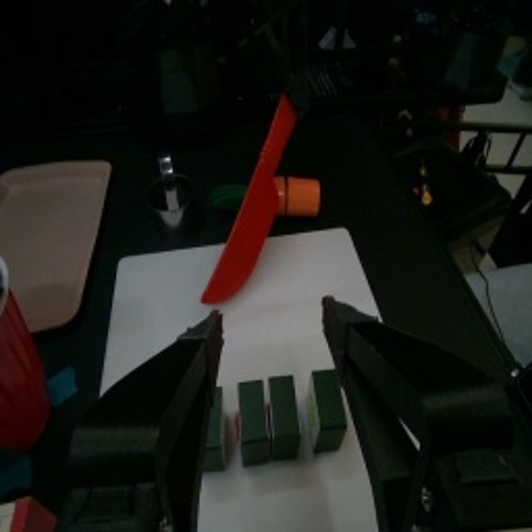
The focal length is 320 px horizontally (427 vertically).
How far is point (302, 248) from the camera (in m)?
0.376
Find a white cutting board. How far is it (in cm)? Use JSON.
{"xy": [273, 325], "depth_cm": 32.0}
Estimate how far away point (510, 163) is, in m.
1.494
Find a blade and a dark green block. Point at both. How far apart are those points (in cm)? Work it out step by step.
Blade: at (258, 210), depth ≈ 32.9 cm
Dark green block: at (285, 429), depth ≈ 23.1 cm
Gap in the image plane ≈ 13.4 cm
Depth gap = 32.9 - 23.1 = 9.8 cm
Straight-line distance = sqrt(gap in the image plane^2 + depth gap^2) = sqrt(13.4^2 + 9.8^2) = 16.6 cm
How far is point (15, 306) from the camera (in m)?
0.219
